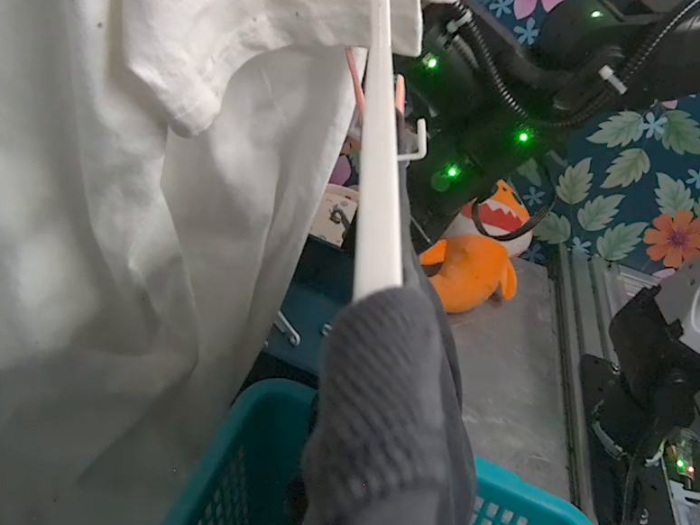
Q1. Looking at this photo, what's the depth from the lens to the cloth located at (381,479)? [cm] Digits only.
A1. 7.3

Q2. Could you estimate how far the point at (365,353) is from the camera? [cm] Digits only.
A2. 8.1

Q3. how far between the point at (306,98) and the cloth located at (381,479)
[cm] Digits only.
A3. 33.0

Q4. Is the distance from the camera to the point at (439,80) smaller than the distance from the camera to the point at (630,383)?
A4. yes

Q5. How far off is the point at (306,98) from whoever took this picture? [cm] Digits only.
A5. 37.8

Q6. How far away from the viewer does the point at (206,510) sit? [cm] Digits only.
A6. 39.1

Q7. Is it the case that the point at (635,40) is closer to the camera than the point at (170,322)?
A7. yes

